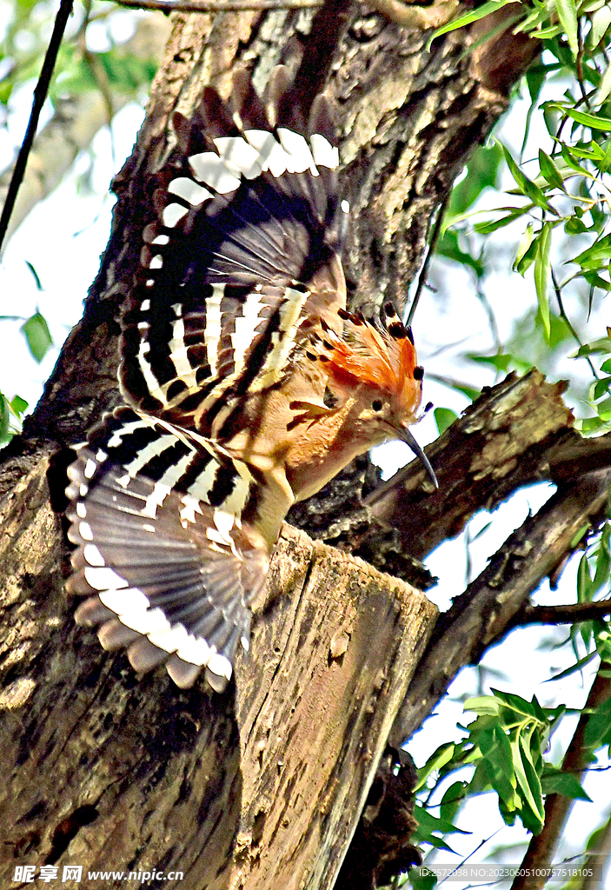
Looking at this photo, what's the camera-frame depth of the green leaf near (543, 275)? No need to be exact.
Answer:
Approx. 88 centimetres.
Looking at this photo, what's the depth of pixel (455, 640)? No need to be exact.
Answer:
Approx. 88 centimetres.
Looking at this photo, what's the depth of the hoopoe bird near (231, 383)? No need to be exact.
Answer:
Approx. 87 centimetres.
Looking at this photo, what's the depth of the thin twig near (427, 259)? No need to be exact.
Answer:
Approx. 100 centimetres.
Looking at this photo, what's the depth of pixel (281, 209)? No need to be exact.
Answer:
Approx. 90 centimetres.
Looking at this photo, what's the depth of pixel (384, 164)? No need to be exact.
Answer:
Approx. 94 centimetres.
